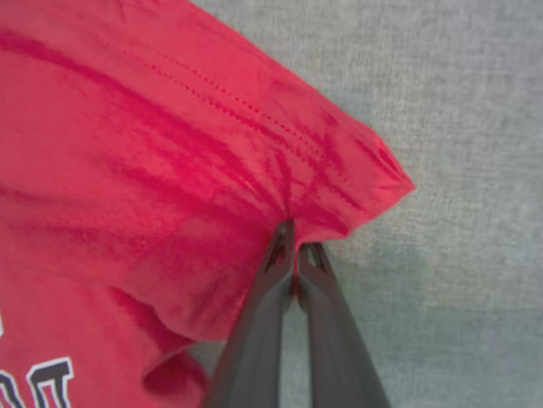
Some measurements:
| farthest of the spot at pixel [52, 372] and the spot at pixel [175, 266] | The spot at pixel [52, 372]. |
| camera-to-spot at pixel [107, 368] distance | 116 millimeters. |
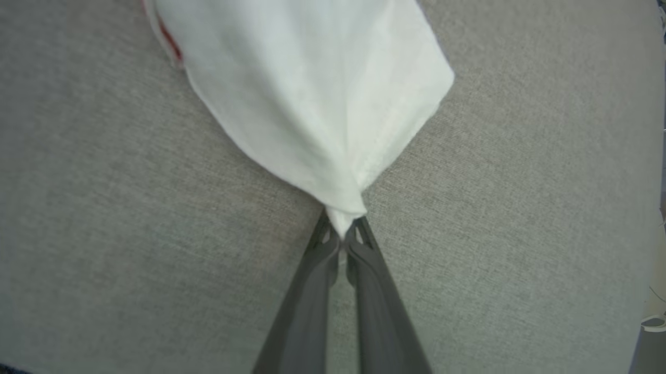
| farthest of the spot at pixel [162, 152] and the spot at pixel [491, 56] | The spot at pixel [491, 56]. |
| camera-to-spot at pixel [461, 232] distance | 118 millimeters. |
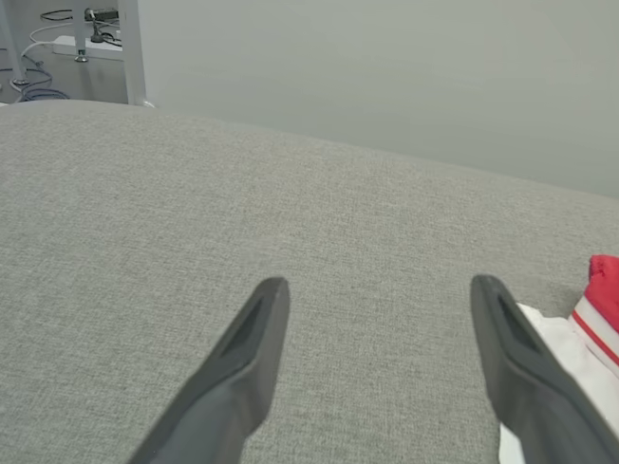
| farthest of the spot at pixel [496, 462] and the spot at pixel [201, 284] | The spot at pixel [201, 284]. |
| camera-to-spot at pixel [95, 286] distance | 246 millimeters. |
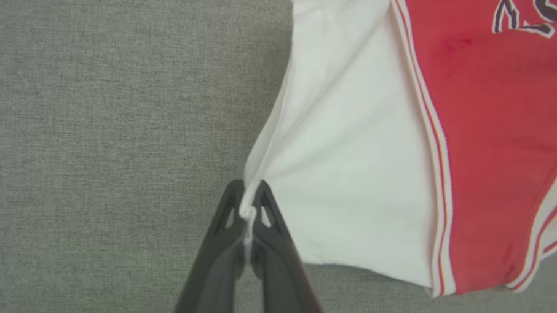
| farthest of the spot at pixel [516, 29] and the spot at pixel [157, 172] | The spot at pixel [516, 29]. |
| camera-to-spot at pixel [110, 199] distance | 142 millimeters. |
